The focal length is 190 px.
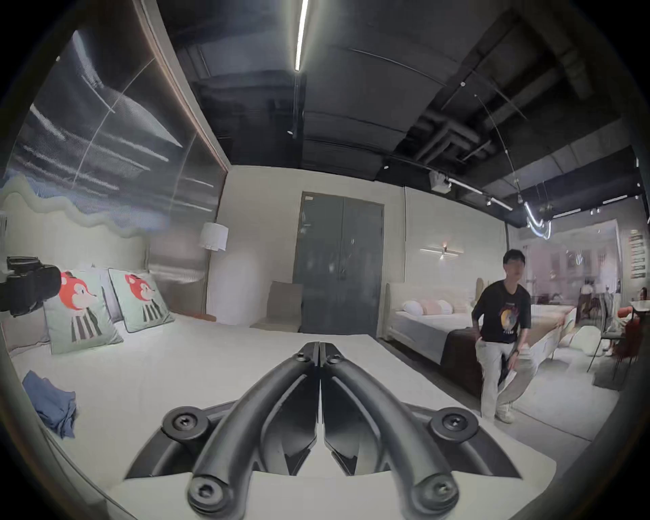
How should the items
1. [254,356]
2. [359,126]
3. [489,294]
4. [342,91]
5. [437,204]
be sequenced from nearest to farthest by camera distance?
[254,356]
[489,294]
[342,91]
[359,126]
[437,204]

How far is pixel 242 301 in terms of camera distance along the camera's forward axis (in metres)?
2.745

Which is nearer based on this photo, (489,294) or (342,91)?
(489,294)

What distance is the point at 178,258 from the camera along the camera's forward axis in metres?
1.850

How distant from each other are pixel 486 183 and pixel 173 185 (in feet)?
16.409

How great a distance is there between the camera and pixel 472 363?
3.689 ft

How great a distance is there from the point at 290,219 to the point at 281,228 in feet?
0.681

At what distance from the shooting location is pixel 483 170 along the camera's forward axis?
2749mm

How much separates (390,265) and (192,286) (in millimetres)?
3068

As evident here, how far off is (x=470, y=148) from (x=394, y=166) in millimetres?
1638

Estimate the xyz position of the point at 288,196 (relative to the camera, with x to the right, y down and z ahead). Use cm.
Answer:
(-59.9, -106.6, 301.5)

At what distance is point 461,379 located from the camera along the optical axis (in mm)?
1181

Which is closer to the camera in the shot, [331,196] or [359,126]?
[359,126]

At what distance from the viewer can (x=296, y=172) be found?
120.67 inches

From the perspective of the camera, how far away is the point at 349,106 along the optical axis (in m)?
1.666

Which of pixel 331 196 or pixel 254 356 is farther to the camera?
pixel 331 196

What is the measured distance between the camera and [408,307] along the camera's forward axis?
267.2 cm

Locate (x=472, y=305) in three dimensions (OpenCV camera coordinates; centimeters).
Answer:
(311.5, 93.7, 322.2)

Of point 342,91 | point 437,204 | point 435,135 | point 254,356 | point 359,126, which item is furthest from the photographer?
point 437,204

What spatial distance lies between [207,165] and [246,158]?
986 millimetres

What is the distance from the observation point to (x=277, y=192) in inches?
117.78

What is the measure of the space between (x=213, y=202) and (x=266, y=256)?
124.3cm

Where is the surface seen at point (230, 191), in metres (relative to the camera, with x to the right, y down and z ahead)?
(-1.599, -1.175, 2.883)
